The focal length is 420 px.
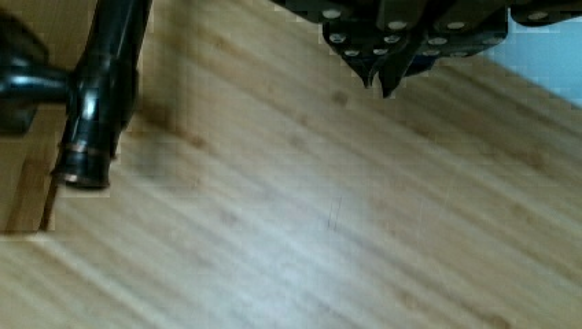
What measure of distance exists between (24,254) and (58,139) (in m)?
0.071

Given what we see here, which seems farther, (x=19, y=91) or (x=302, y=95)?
(x=302, y=95)

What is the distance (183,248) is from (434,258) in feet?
0.474

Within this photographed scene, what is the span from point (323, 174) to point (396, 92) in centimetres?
6.7

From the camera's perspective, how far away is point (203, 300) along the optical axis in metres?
0.242

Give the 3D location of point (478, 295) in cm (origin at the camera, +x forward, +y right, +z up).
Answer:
(23.7, 10.1, -7.6)

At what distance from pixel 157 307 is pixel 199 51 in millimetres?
155

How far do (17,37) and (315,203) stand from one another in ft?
0.554

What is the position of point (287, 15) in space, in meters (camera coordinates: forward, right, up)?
(0.267, -0.006, 0.091)

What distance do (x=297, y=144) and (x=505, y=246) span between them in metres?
0.132

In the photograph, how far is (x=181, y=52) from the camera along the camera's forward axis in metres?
0.266

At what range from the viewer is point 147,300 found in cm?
24.3

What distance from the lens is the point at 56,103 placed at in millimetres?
191

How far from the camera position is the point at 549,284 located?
236mm

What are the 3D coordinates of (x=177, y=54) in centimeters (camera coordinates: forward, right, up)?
(26.6, -7.5, 6.6)

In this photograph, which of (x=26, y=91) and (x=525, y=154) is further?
(x=525, y=154)

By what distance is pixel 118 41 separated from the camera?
190 mm

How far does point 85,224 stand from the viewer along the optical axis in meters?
0.252

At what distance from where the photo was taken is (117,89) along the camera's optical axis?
0.188 m

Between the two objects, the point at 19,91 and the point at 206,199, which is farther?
the point at 206,199

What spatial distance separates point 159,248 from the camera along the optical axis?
0.813ft
